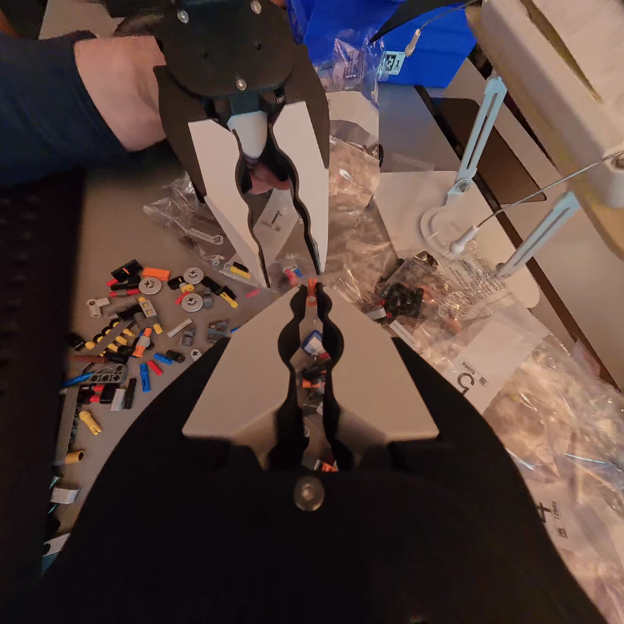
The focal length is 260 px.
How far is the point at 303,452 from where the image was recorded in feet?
0.678

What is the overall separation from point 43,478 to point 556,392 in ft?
1.258

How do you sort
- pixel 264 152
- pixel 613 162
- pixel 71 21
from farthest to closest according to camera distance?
1. pixel 71 21
2. pixel 264 152
3. pixel 613 162

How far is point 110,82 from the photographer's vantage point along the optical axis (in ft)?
0.704

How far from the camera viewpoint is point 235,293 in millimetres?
263

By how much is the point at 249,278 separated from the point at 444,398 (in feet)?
0.712

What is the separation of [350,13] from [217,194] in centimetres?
42.0

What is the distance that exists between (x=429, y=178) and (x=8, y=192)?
18.76 inches

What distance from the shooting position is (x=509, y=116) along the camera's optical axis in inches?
19.08

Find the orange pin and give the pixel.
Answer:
(310, 293)

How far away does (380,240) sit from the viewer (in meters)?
0.314

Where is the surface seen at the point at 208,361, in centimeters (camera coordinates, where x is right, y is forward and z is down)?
(-3.3, 8.4, 1.6)

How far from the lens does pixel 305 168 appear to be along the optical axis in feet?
0.531

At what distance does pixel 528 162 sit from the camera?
432 millimetres

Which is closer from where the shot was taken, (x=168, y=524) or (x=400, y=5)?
(x=168, y=524)

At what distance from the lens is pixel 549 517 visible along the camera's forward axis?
7.78 inches

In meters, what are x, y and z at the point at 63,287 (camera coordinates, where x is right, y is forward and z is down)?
(-0.215, 0.227, -0.021)

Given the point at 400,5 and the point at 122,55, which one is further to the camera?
the point at 400,5
